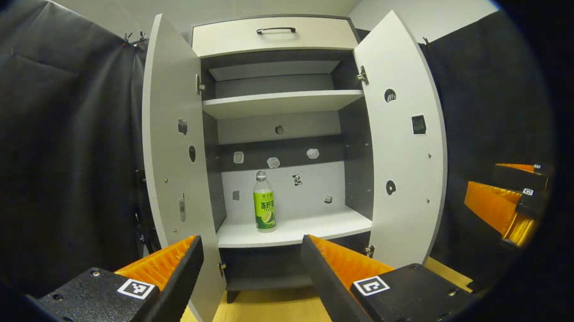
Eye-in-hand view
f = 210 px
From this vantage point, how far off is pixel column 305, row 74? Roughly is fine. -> 75 cm
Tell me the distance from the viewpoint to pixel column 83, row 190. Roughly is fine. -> 41 cm
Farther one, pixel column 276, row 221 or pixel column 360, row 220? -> pixel column 276, row 221
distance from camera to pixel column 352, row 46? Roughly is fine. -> 49 cm
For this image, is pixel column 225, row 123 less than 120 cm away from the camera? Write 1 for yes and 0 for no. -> 1
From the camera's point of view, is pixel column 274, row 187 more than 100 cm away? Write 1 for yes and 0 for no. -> 0
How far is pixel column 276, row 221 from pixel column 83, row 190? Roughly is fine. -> 70 cm
